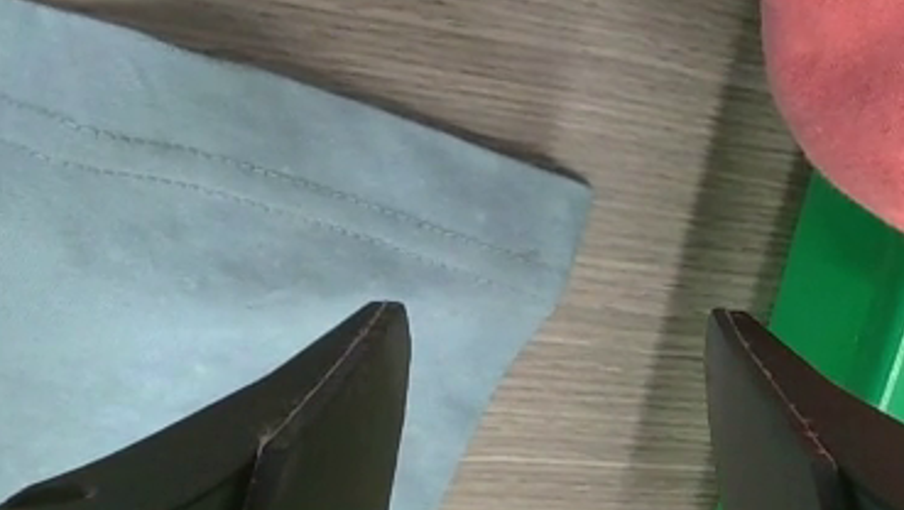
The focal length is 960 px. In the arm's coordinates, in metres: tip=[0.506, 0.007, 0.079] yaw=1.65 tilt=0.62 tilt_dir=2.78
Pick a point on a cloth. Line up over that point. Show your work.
Cloth: pixel (67, 226)
Spot straight below the gripper: (477, 211)
Offset right in the picture: about -0.079 m
Offset up in the picture: about 0.003 m
Picture right, in the arm's axes = (cos(yaw), sin(yaw)) = (cos(1.65), sin(1.65)) = (-0.079, 0.997)
Picture up, in the arm's axes = (-sin(yaw), cos(yaw)) = (-0.997, -0.079)
Move = offset right * picture right + offset up * picture up = -0.079 * (-0.079, 0.997) + 0.003 * (-0.997, -0.079) = (0.003, -0.079) m
Goal = tip + move = (0.506, 0.007) + (0.003, -0.079) = (0.509, -0.072) m
Distance to move = sqrt(0.003^2 + (-0.079)^2) = 0.079 m
Lined up to begin with (within 0.02 m)? 0.079 >= 0.02, so no
